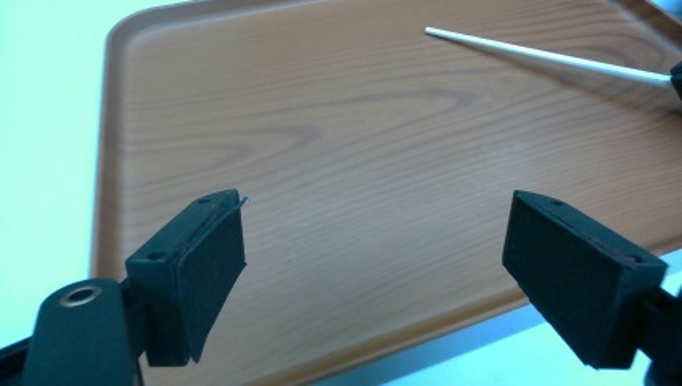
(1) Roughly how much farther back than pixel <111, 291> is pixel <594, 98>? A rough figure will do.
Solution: ~15cm
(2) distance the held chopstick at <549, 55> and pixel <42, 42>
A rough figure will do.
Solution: ~35cm
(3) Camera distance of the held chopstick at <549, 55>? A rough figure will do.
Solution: ~23cm
